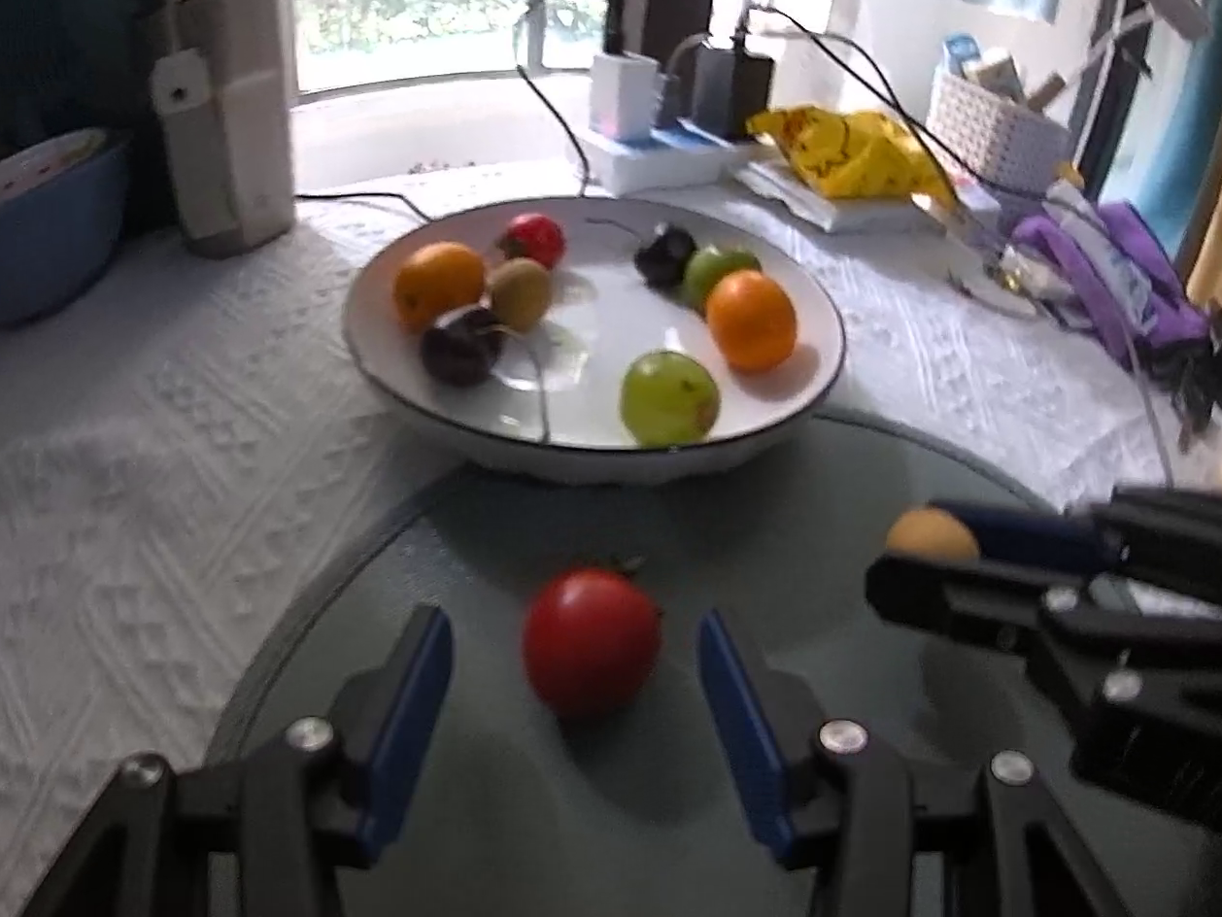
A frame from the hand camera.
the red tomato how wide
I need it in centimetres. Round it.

roughly 3 centimeters

